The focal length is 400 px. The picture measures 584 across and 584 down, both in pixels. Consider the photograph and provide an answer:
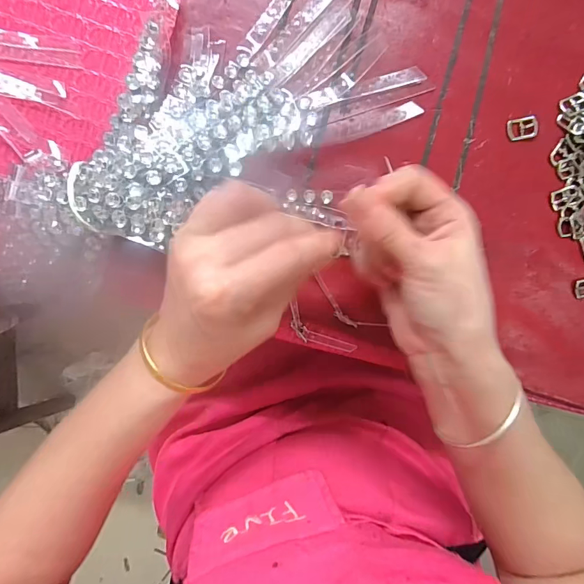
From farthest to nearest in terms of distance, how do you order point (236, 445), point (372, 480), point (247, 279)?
point (236, 445) → point (372, 480) → point (247, 279)

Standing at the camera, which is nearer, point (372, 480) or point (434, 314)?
point (434, 314)

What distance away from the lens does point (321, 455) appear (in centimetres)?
37.0

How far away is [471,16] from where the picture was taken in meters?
0.262

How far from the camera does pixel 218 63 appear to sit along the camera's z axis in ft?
0.845

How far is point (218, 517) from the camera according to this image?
0.296m

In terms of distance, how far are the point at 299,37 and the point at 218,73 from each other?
6.1cm

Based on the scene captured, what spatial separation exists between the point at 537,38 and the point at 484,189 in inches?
4.31

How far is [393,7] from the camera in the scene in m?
0.260

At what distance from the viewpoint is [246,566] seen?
0.241 meters

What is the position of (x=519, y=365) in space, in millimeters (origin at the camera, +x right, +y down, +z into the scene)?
(174, 55, 299)

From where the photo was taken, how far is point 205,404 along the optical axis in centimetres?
42.8

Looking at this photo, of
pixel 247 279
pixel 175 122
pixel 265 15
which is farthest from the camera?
pixel 265 15

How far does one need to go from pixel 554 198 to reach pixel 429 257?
0.529 feet

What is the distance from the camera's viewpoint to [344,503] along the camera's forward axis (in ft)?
1.112

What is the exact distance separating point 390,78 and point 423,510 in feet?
1.120

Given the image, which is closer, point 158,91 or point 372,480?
point 158,91

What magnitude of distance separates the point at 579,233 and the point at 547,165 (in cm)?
5.4

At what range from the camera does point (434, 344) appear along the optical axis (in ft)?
0.664

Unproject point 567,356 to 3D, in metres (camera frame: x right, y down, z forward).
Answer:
(0.208, 0.048, 0.294)

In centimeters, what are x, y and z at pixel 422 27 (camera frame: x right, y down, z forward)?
(9.0, -18.1, 26.2)

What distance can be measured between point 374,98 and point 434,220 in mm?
116

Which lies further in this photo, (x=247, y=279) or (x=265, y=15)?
(x=265, y=15)
